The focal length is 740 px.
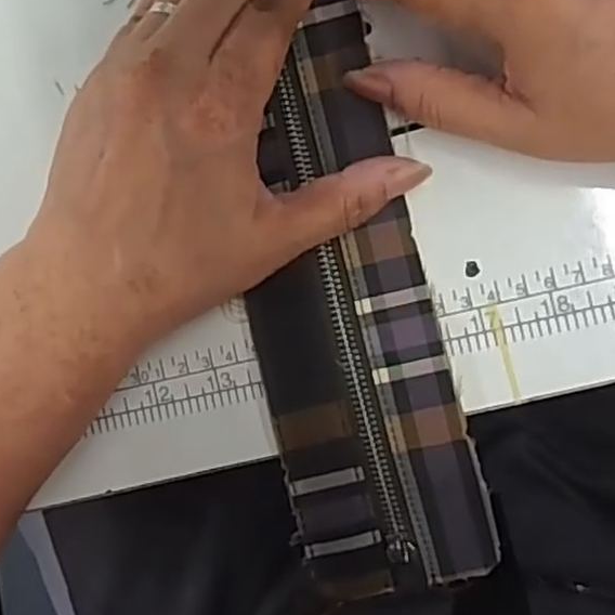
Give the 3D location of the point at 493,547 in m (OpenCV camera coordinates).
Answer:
(0.069, 0.089, 0.274)

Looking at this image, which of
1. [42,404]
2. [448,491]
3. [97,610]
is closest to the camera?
[42,404]

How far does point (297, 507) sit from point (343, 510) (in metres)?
0.018

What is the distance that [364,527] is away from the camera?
0.902 feet

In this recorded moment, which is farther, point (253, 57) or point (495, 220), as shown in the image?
point (495, 220)

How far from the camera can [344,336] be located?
0.271 metres

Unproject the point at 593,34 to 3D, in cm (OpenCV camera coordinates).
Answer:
(8.1, -7.7, 21.2)

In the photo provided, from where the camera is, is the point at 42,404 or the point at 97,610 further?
the point at 97,610

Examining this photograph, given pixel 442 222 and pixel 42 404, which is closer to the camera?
pixel 42 404

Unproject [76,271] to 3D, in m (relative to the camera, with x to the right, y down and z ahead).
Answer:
(-0.075, -0.012, 0.239)

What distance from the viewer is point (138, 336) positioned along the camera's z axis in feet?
0.816

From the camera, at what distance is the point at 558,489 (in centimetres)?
42.9

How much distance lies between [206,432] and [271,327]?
4.8cm

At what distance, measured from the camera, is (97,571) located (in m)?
0.394

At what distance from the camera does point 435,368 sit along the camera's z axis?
0.867 feet

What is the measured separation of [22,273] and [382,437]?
0.139 m

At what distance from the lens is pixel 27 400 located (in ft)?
0.766

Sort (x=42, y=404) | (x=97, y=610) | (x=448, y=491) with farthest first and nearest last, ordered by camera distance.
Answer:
(x=97, y=610) → (x=448, y=491) → (x=42, y=404)

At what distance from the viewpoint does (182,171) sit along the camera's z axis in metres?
0.235

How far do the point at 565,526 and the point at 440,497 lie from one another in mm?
174

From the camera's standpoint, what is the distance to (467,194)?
27.1 cm

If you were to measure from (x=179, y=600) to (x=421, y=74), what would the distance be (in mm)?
298

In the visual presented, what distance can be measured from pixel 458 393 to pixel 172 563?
211mm
